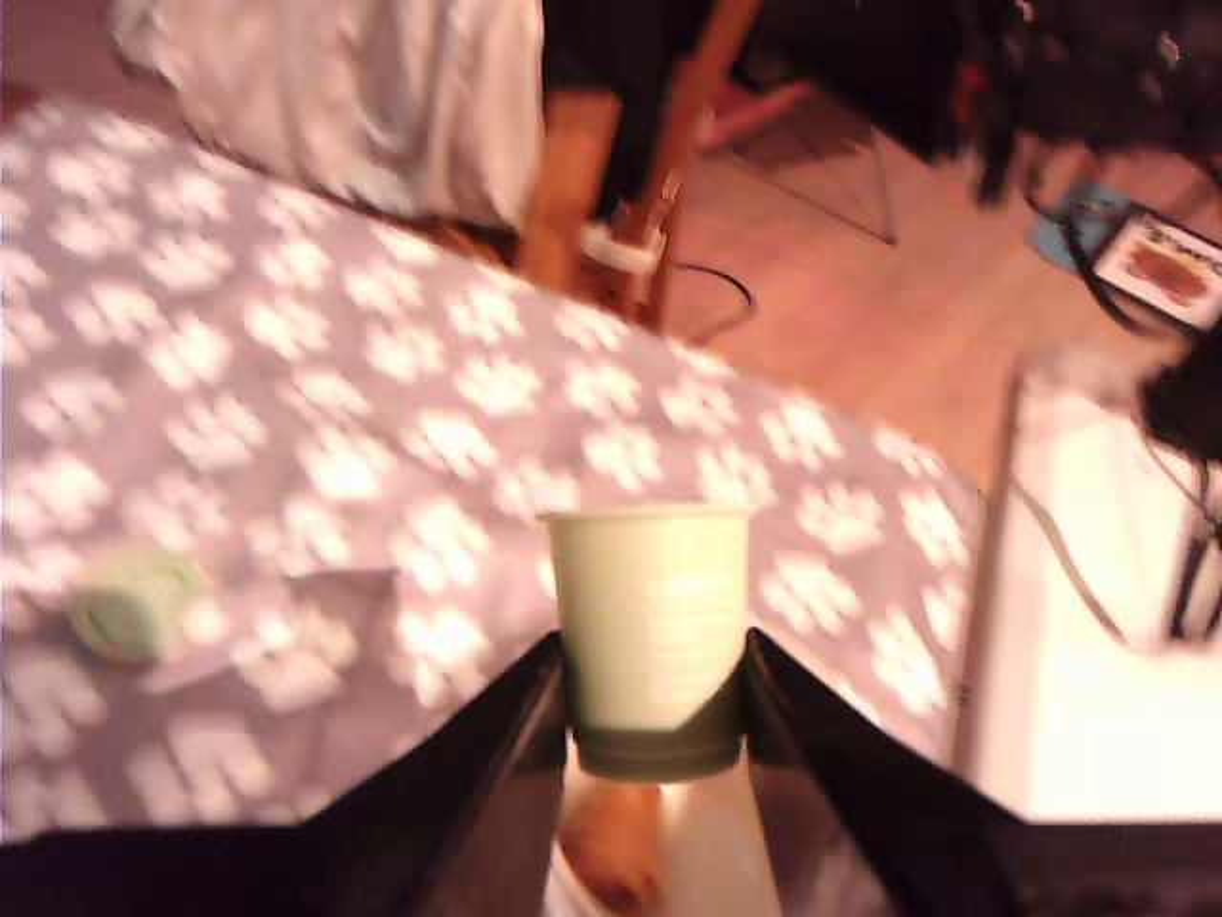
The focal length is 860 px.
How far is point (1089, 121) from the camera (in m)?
0.302
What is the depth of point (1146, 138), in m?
0.301
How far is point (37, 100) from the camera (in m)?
0.435
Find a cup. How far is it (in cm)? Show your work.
Location: (652, 577)
Endpoints: (646, 506), (669, 782)
Apparent size = √((669 − 646)² + (782 − 506)²) = 277 px
Actual size ≈ 3.7 cm
Distance = focal length × actual size ÷ apparent size = 860 × 3.7 ÷ 277 = 11.5 cm
